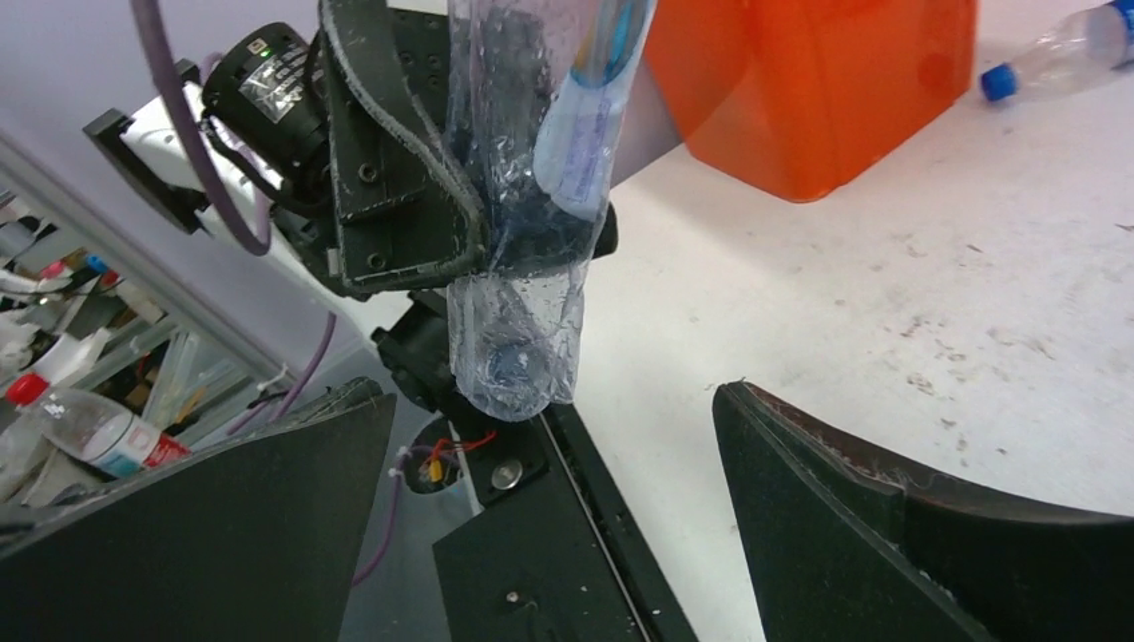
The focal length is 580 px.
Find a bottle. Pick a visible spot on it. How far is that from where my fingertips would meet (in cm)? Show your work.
Where the fingertips would meet: at (551, 391), depth ~ 14.9 cm
Bottle: at (92, 428), depth ~ 62.9 cm
Forward = object depth - fingertip depth = 62.9 - 14.9 = 48.0 cm
Right of the fingertips ~ -51.3 cm
Down from the fingertips ~ 10.1 cm
Straight-line distance = sqrt(forward**2 + right**2 + down**2) = sqrt(48.0**2 + (-51.3)**2 + 10.1**2) = 71.0 cm
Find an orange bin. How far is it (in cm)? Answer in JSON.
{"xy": [805, 80], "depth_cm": 49.1}
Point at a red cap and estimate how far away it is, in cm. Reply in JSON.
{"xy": [30, 387], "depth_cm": 59.4}
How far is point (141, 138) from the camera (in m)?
0.404
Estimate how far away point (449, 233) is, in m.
0.177
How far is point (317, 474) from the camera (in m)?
0.105
